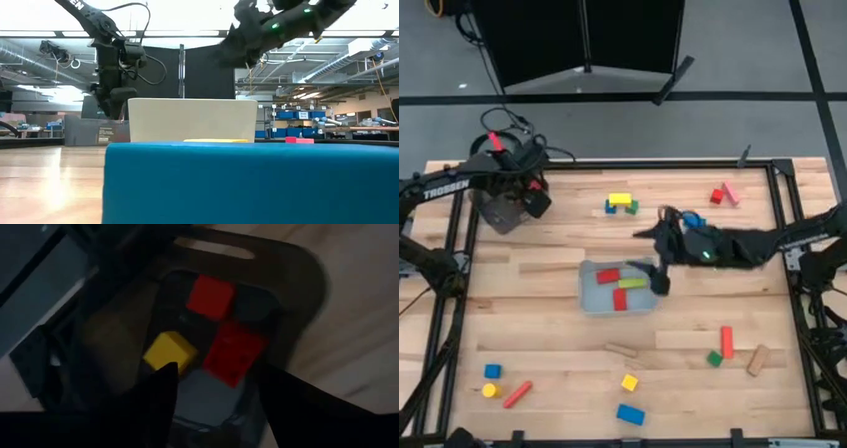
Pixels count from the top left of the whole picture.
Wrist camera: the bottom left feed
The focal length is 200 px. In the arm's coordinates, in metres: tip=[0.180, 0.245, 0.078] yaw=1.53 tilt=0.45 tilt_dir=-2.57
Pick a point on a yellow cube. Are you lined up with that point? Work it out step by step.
Yellow cube: at (169, 350)
Going straight down, the gripper lands at: (229, 365)
Gap right in the picture ≈ -0.048 m
Gap up in the picture ≈ 0.010 m
Picture right, in the arm's axes = (cos(yaw), sin(yaw)) = (cos(1.53), sin(1.53)) = (0.041, 0.999)
Picture up, in the arm's axes = (-sin(yaw), cos(yaw)) = (-0.999, 0.041)
Move = gap right × picture right + gap up × picture up = -0.048 × (0.041, 0.999) + 0.010 × (-0.999, 0.041) = (-0.012, -0.048) m
New position = tip + move = (0.180, 0.245) + (-0.012, -0.048) = (0.168, 0.197) m
Length of the move = √((-0.012)² + (-0.048)²) = 0.049 m
Lined up (within 0.02 m)? 0.049 ≥ 0.02, so no
